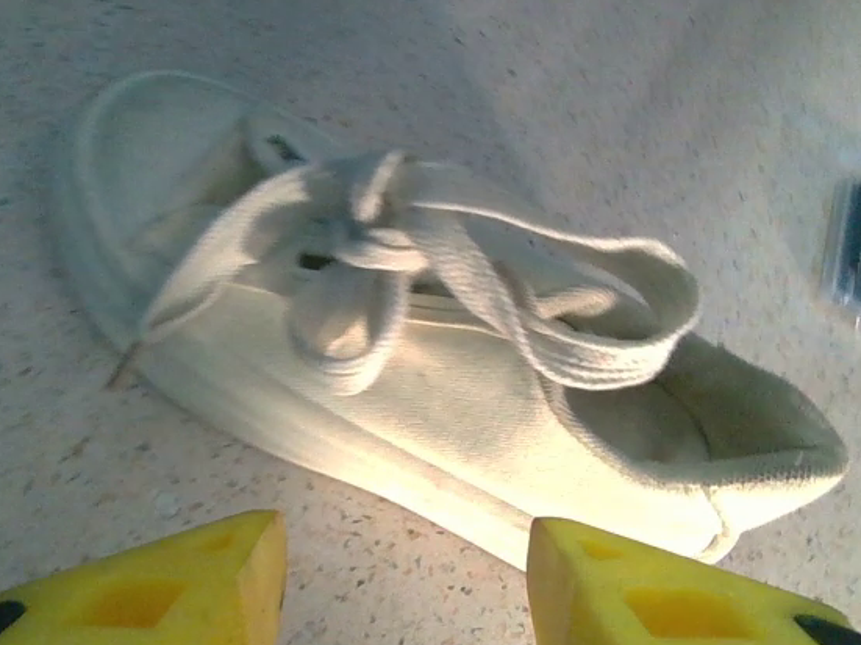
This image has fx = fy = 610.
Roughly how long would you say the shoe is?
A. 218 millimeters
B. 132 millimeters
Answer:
A.
